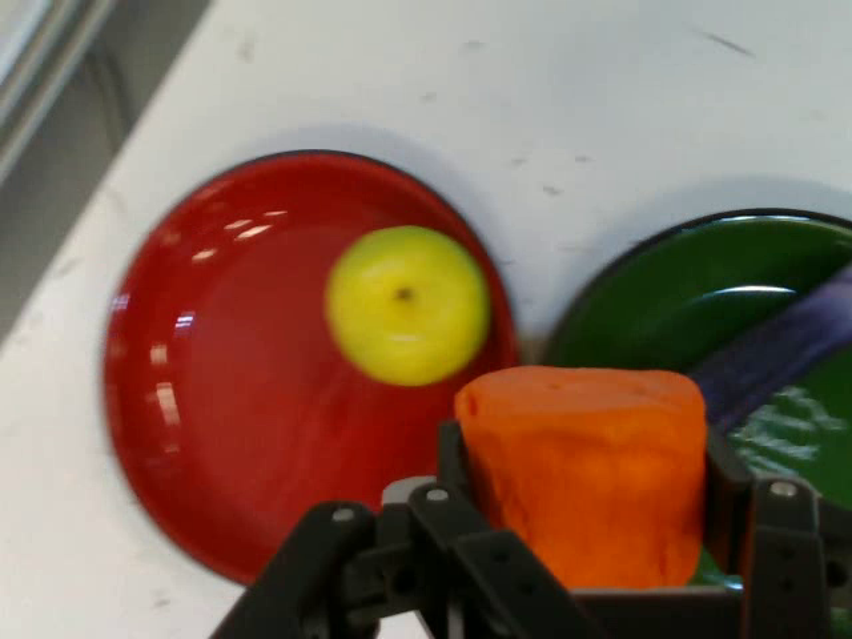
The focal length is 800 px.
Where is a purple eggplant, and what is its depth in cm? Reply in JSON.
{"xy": [787, 350], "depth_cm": 37.1}
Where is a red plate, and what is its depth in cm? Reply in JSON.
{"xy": [226, 427], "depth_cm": 47.2}
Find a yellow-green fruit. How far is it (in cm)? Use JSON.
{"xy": [406, 305], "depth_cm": 40.2}
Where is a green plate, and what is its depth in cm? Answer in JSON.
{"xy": [667, 308], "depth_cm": 42.4}
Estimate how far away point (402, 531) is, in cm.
13.6
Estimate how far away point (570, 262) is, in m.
0.446
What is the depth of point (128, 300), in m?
0.472
